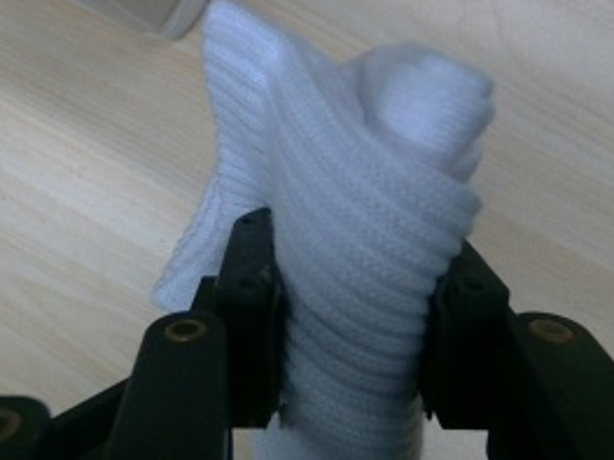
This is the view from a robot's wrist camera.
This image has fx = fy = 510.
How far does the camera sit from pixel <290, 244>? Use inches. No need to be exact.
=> Around 3 inches.
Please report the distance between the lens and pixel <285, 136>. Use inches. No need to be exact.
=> 3 inches from the camera.
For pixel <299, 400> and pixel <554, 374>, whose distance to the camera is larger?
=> Looks like pixel <299, 400>.
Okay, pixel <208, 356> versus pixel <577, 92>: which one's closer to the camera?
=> Pixel <208, 356> is nearer the lens.
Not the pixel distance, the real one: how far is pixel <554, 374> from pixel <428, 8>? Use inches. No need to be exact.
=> Somewhere around 6 inches.
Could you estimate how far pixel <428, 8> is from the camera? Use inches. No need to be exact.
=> It's about 7 inches away.
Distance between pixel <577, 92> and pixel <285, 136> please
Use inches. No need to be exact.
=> The distance is about 6 inches.
